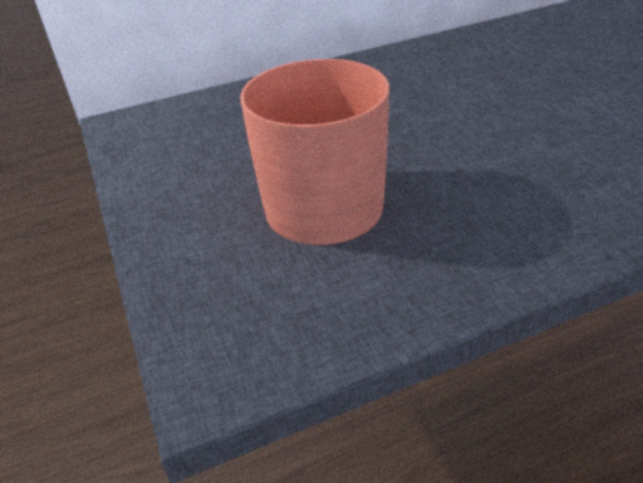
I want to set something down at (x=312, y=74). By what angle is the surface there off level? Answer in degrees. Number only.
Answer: 89
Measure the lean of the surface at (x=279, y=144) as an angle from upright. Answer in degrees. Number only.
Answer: 1
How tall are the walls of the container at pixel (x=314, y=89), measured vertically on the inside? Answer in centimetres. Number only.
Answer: 11.9
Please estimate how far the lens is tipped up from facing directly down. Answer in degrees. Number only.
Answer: 50
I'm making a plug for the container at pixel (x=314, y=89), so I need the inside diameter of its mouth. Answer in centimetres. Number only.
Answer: 12.0
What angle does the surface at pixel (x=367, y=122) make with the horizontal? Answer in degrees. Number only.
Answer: 89
